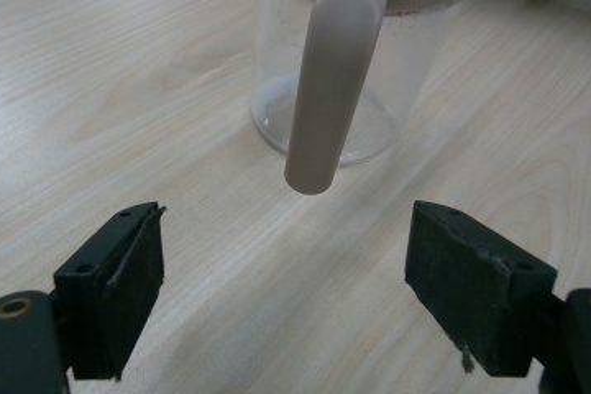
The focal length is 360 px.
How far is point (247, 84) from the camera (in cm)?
20.4
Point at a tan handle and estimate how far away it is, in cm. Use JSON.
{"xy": [345, 20], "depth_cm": 8.8}
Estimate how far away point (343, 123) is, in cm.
11.0
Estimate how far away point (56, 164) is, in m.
0.163
